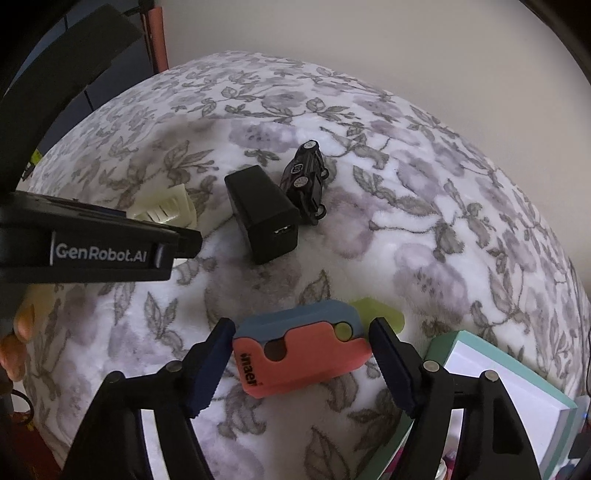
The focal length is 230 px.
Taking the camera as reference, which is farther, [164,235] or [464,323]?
[464,323]

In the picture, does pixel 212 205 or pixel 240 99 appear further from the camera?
pixel 240 99

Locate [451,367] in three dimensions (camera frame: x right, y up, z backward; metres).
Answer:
(0.102, -0.073, -0.116)

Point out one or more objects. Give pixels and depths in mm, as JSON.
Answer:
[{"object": "round yellow-green button", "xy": [343, 332], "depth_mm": 111}]

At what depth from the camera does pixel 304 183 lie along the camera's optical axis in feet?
0.446

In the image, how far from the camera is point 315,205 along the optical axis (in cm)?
15.1

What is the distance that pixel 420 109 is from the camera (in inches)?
10.99

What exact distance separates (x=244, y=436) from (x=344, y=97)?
39.3 cm

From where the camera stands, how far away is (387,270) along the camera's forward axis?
0.487 feet

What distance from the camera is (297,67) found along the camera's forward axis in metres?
0.338

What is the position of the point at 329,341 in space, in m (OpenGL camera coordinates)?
(0.015, -0.040, -0.107)

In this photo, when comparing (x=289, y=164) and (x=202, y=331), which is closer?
(x=202, y=331)

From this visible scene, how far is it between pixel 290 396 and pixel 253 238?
0.299 ft

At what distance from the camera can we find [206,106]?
0.247 meters

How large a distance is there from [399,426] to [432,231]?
146 mm

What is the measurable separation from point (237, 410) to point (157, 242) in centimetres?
10.0

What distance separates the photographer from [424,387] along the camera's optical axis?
0.062 meters

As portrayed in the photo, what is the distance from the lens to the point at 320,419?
0.106 m
